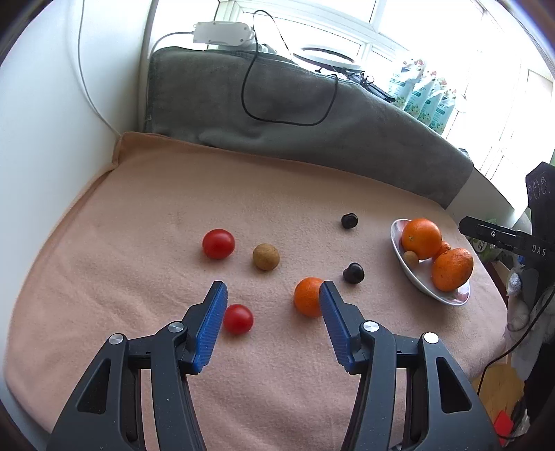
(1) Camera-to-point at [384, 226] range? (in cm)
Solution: ~34 centimetres
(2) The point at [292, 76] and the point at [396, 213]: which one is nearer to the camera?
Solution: the point at [292, 76]
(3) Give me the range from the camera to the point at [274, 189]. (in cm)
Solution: ~33 centimetres
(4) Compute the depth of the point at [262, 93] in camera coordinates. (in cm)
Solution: ~30 centimetres
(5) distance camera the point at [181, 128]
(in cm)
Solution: ~34 centimetres
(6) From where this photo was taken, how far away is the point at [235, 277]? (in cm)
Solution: ~20 centimetres
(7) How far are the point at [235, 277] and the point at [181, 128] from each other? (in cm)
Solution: ~31 centimetres
